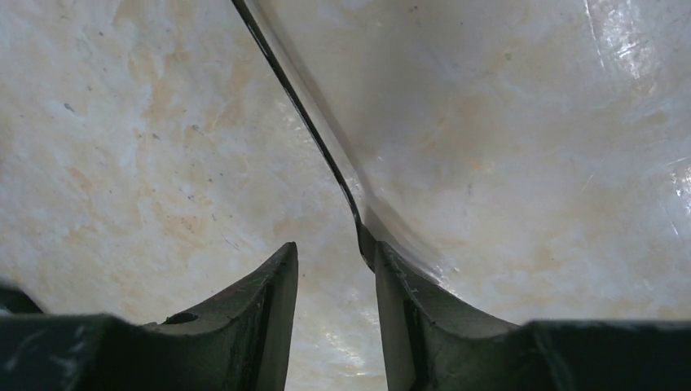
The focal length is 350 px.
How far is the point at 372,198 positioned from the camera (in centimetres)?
17.6

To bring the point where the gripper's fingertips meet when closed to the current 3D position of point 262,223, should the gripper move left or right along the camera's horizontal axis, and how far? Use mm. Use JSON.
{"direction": "left", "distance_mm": 45}

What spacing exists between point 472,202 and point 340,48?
8.8 centimetres

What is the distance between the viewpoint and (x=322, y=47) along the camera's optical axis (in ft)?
0.457

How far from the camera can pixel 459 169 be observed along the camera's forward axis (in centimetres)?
15.3

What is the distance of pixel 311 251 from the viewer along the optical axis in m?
0.212

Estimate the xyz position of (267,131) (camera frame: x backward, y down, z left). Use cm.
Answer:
(-17.0, -3.2, 3.8)

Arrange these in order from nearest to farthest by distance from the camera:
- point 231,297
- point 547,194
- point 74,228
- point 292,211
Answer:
point 231,297 → point 547,194 → point 292,211 → point 74,228

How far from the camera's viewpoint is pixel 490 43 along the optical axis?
0.399ft

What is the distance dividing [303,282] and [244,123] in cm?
11.2

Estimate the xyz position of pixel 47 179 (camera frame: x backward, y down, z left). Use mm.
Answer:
(-248, -13, 213)

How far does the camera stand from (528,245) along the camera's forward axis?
0.543 ft

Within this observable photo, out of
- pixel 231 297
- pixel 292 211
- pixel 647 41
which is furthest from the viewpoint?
pixel 292 211

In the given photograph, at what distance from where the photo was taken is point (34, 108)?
20.8 cm

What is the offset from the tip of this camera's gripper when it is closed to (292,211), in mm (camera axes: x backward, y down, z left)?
(-48, -13, 25)

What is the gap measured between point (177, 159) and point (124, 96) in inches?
1.60

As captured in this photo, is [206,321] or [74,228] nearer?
[206,321]

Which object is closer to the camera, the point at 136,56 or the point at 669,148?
the point at 669,148

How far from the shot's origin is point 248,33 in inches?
5.68

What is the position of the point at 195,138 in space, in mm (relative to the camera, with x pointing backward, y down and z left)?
(-185, -32, 79)

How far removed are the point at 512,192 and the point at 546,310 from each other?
79 millimetres

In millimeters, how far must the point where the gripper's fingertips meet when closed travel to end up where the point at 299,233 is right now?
61

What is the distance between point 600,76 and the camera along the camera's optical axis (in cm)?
11.8

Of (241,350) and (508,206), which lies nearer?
(241,350)

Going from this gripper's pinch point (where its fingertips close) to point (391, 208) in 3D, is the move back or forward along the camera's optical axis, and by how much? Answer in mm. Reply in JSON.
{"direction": "forward", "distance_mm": 27}

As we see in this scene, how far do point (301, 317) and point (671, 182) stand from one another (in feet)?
0.722
